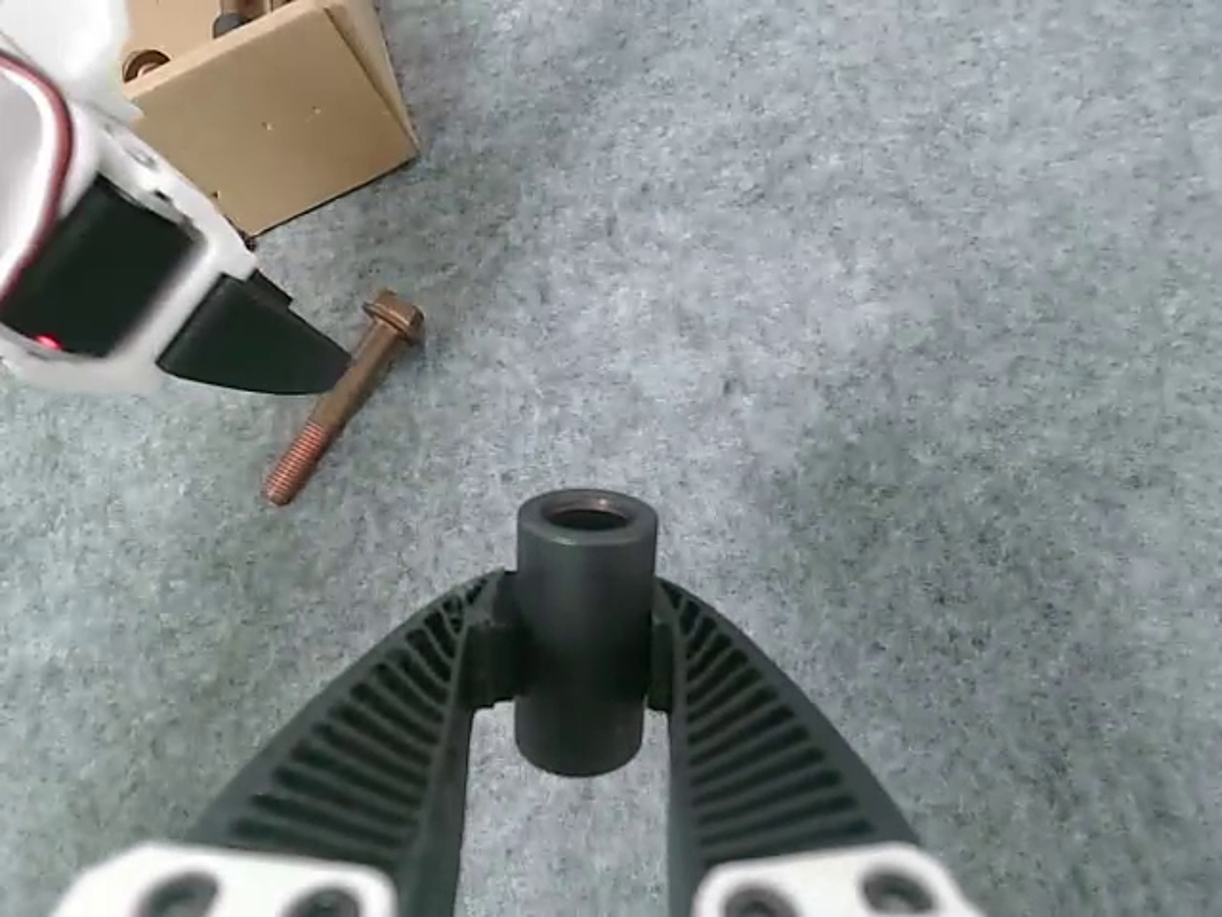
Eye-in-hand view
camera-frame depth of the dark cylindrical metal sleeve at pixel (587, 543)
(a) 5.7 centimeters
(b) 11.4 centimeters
(b)

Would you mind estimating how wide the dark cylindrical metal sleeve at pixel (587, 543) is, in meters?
0.018 meters

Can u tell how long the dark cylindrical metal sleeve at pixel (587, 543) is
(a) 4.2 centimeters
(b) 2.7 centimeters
(a)

